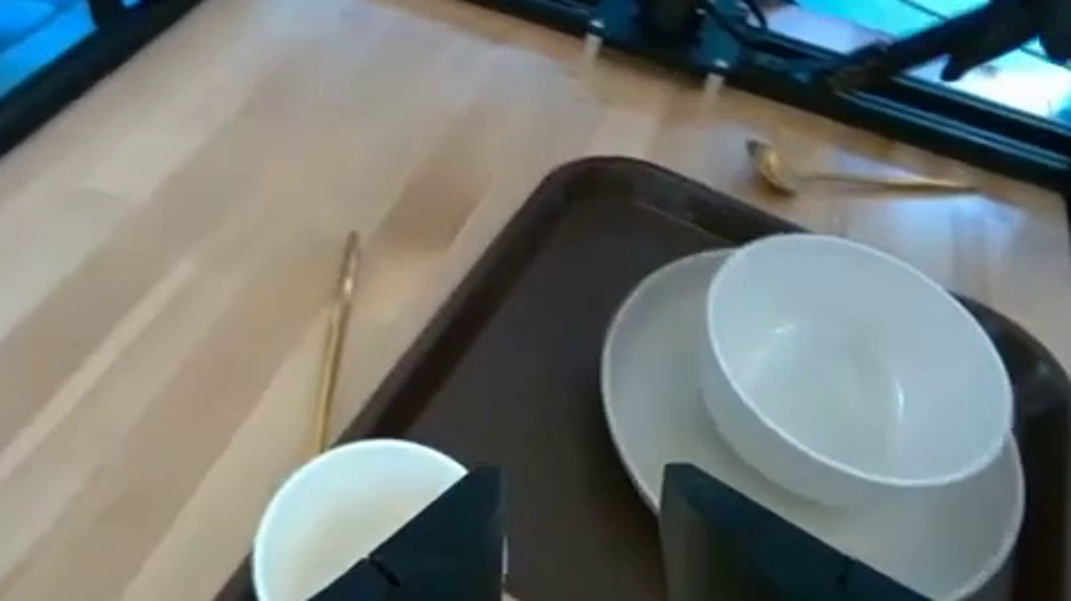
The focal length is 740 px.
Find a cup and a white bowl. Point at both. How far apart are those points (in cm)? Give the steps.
Cup: pixel (363, 488), depth ≈ 28.4 cm
White bowl: pixel (853, 379), depth ≈ 42.1 cm
Gap in the image plane ≈ 25.8 cm
Depth gap = 42.1 - 28.4 = 13.7 cm
Straight-line distance = √(gap in the image plane² + depth gap²) = √(25.8² + 13.7²) = 29.2 cm
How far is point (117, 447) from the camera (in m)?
0.36
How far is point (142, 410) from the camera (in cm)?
37.8
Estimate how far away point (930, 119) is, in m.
0.60
